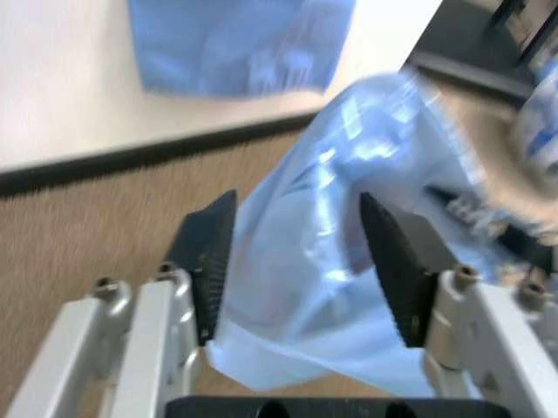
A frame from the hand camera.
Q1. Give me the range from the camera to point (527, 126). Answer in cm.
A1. 95.0

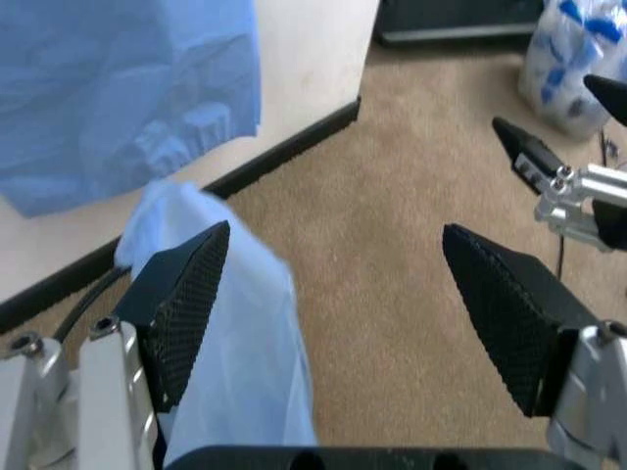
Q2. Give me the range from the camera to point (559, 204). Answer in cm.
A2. 22.2

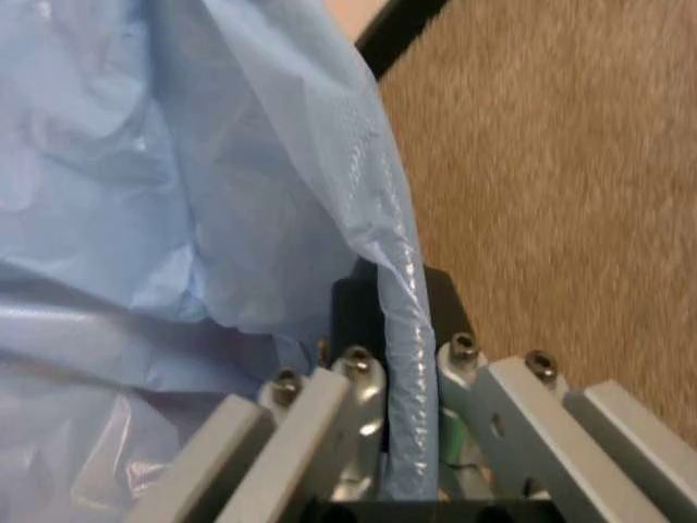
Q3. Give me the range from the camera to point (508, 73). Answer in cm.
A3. 31.4

